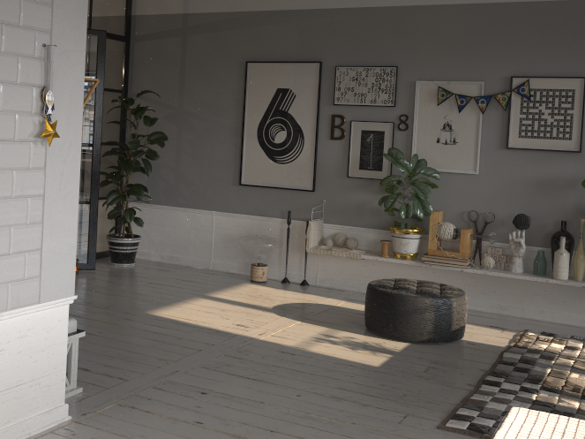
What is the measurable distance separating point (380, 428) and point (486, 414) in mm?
625

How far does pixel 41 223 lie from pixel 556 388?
311 cm

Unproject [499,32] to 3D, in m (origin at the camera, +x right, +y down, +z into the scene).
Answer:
(1.75, -1.59, 6.66)

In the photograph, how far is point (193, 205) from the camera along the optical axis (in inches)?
318

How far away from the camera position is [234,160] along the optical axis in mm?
7830

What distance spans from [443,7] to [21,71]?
181 inches

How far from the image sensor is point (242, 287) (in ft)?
23.6

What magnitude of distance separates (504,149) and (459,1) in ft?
4.40

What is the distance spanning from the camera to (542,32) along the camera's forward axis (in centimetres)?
652

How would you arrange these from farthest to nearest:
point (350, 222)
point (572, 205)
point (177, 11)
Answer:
point (177, 11) > point (350, 222) > point (572, 205)

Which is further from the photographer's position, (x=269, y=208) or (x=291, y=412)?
(x=269, y=208)

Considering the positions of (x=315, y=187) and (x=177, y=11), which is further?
(x=177, y=11)

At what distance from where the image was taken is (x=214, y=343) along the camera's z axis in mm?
5247

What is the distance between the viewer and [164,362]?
4736 millimetres

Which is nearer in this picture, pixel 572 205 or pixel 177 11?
pixel 572 205

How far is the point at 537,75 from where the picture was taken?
656 centimetres

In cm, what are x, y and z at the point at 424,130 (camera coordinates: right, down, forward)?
(117, -79, 697)

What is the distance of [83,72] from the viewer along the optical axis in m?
3.53

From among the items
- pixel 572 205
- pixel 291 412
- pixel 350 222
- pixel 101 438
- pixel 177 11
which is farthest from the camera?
pixel 177 11

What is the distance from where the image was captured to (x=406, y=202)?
23.4 feet

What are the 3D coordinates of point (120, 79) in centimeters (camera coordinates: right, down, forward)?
(-185, -151, 821)

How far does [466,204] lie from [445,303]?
1.55 m

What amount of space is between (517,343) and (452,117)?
208cm
